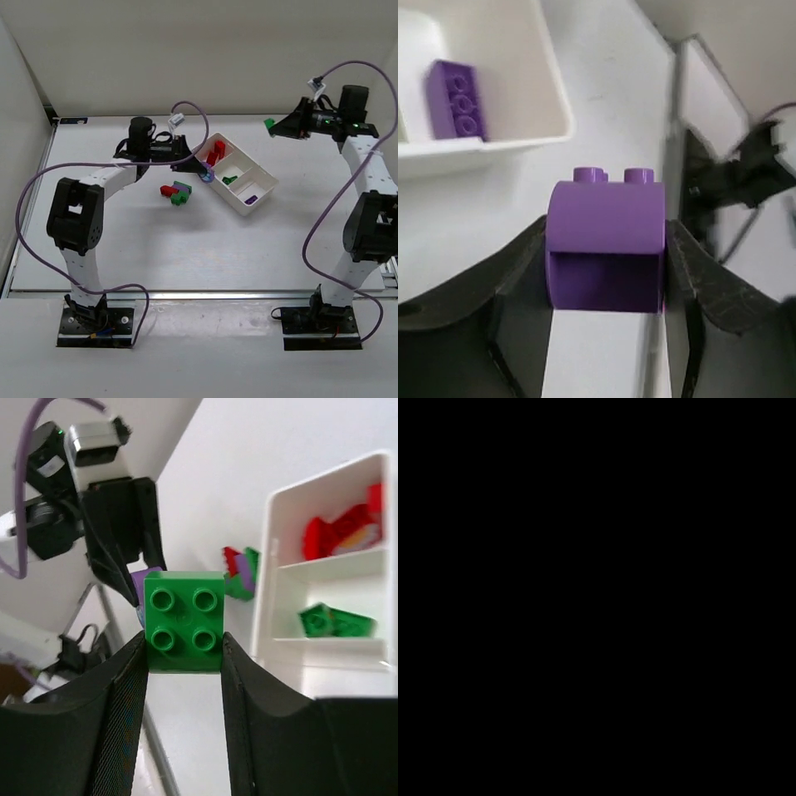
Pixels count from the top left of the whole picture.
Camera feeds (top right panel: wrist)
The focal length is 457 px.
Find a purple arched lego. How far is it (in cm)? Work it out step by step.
Pixel: (607, 243)
Endpoints: (545, 240), (664, 240)
Size in pixels = 664 − 545 = 119 px
Physical size ≈ 3.2 cm
Depth = focal length × physical size / size in pixels = 457 × 3.2 / 119 = 12.3 cm
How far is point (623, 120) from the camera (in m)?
0.549
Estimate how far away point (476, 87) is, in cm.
34.3
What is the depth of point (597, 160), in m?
0.482
